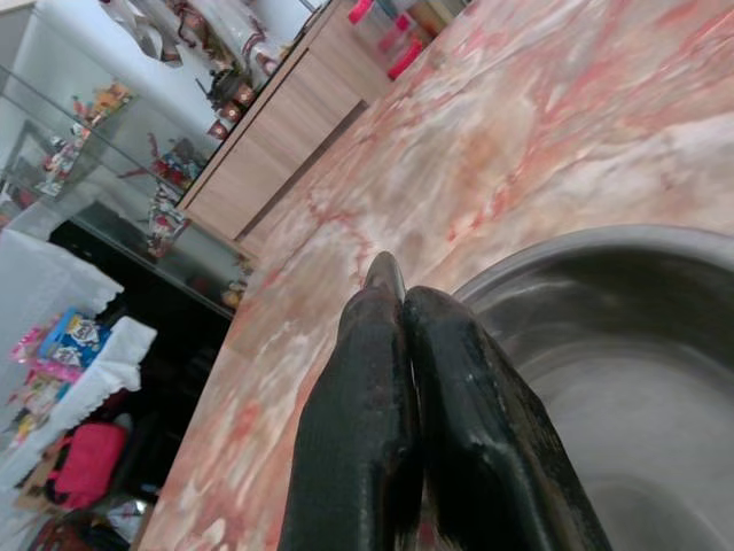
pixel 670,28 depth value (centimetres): 29.2
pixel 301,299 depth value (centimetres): 52.9
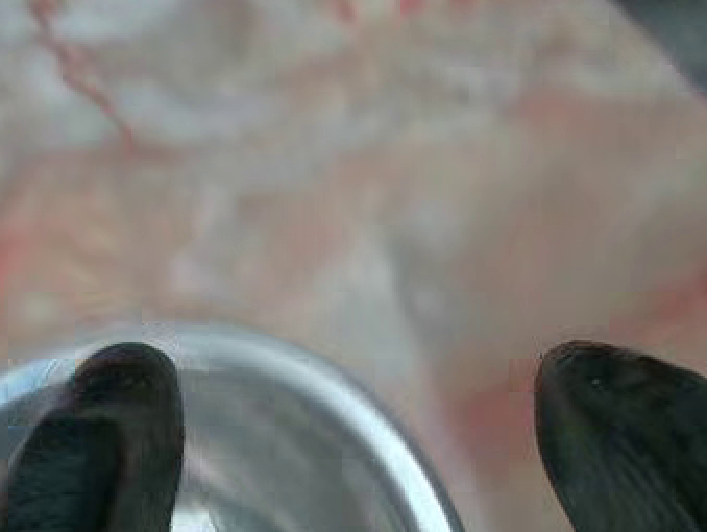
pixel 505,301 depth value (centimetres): 21.4
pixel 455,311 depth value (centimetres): 21.3
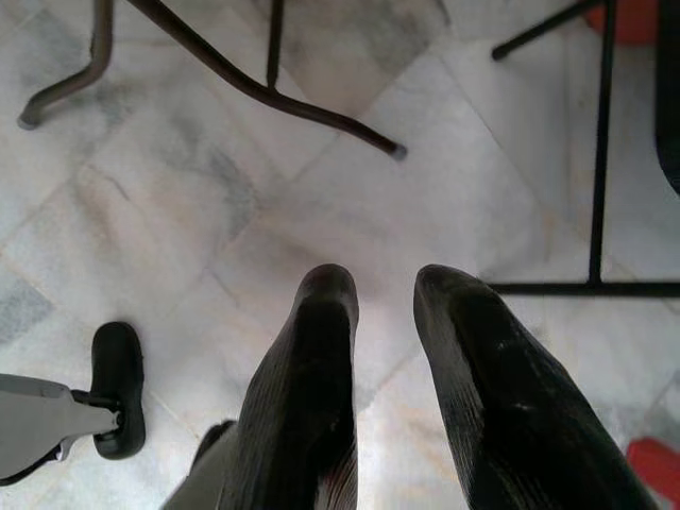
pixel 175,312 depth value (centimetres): 67.0
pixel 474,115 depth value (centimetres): 73.5
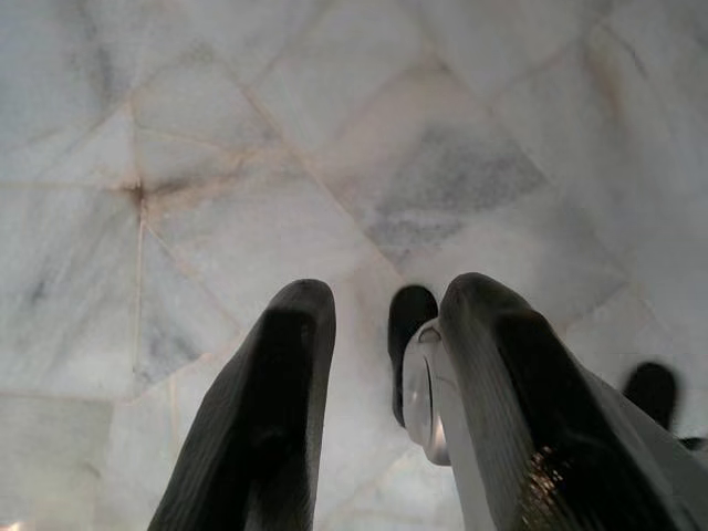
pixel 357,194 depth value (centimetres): 67.1
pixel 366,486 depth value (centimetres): 65.8
